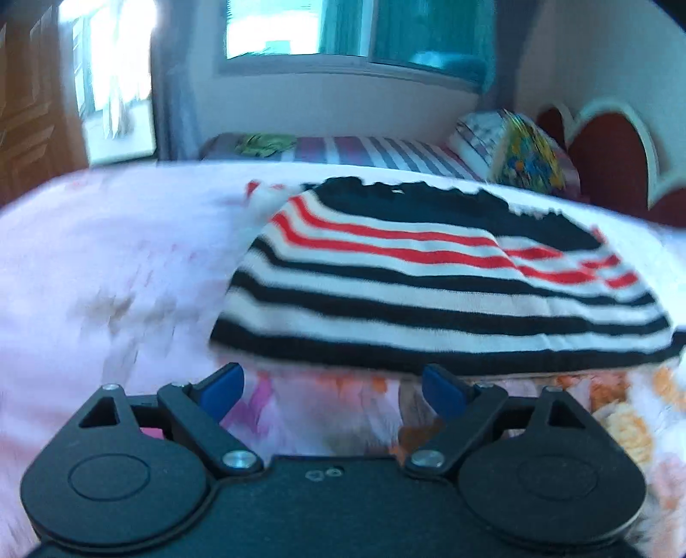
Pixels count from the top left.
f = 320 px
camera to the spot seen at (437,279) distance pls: Roughly 224 millimetres
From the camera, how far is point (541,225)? Roughly 336 millimetres
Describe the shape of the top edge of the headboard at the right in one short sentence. It has a scalloped edge made of rounded arches.
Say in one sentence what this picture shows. A two-jawed gripper faces a striped piece of knitted fabric lying on a floral bedsheet, with a window and another striped bed or seat in the background.
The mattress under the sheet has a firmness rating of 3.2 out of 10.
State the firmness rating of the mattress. 3.2 out of 10
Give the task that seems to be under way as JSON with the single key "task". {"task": "folding or handling a garment on a bed"}
